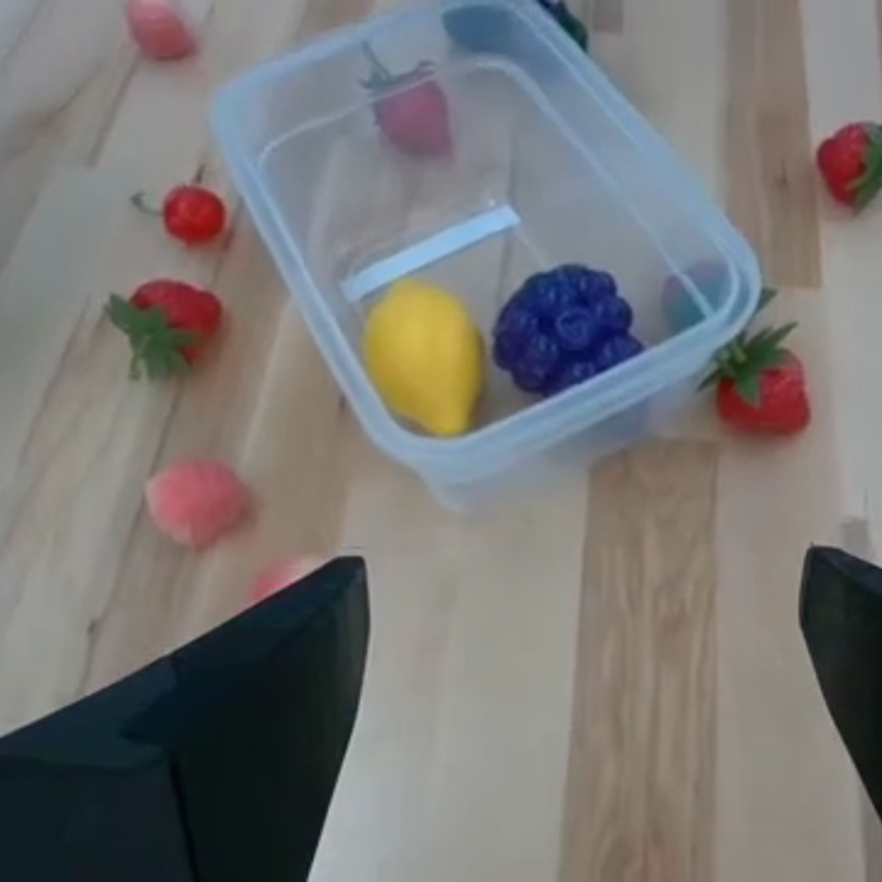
(1) Would the gripper have to move left or right to meet the lemon at pixel x=420, y=331?
[A] right
[B] left
Solution: [B]
(2) Which would be closer to the fingertips, the tupperware at pixel x=562, y=187 or the strawberry at pixel x=861, y=158?
[A] the strawberry
[B] the tupperware
Solution: [B]
(3) Given the gripper's current pointing direction, how far ahead of the fingertips is the lemon at pixel x=420, y=331?
[A] 17.7 cm
[B] 34.3 cm
[C] 66.8 cm
[D] 9.1 cm
Solution: [A]
